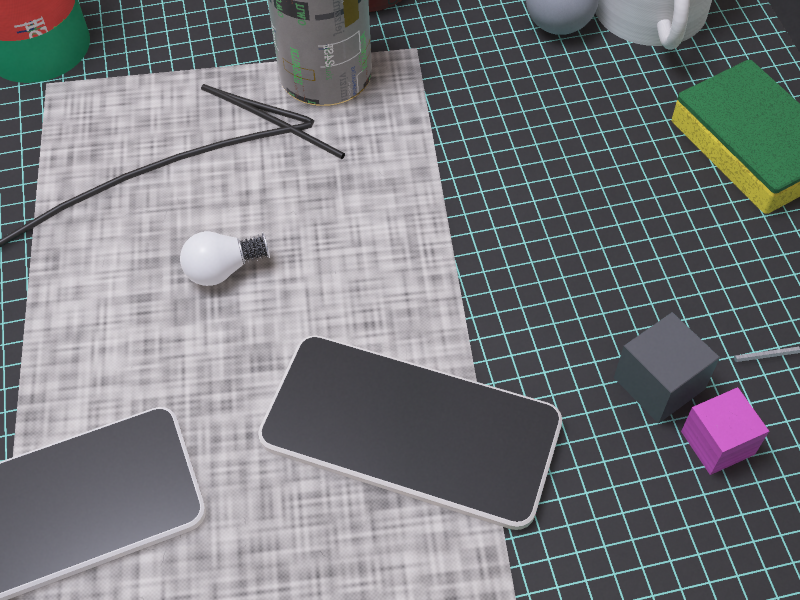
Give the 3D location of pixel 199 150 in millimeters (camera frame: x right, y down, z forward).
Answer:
(-135, -101, 719)

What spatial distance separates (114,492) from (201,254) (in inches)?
5.85

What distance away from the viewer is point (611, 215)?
69.0 cm

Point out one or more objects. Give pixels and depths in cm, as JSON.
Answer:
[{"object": "sponge", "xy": [746, 132], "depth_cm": 69.1}, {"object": "cube", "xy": [724, 430], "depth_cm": 57.2}]

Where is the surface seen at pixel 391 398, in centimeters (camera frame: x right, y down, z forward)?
(-0.5, 5.6, 60.8)

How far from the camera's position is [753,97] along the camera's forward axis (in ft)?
2.322

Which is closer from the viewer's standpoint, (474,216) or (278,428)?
(278,428)

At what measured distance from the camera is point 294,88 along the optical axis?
0.735 metres

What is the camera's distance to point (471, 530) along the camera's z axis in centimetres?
57.3

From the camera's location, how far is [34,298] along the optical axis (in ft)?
2.165

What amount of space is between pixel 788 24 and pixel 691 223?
3.302 feet

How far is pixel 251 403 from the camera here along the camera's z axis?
2.025ft

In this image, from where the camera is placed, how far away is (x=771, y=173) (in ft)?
2.204

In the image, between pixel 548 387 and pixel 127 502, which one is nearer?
pixel 127 502

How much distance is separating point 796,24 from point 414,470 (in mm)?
1229

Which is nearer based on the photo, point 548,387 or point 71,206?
point 548,387

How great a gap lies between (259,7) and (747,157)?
1.227 feet

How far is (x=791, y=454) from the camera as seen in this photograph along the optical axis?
596 millimetres
